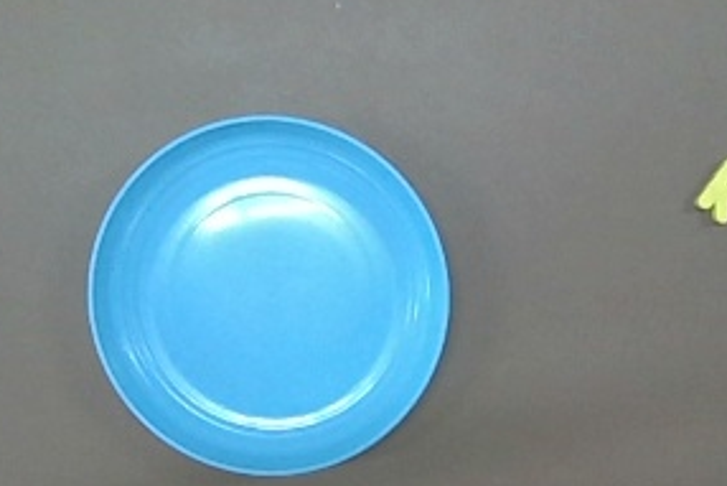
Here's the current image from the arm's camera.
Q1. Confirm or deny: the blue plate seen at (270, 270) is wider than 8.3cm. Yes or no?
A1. yes

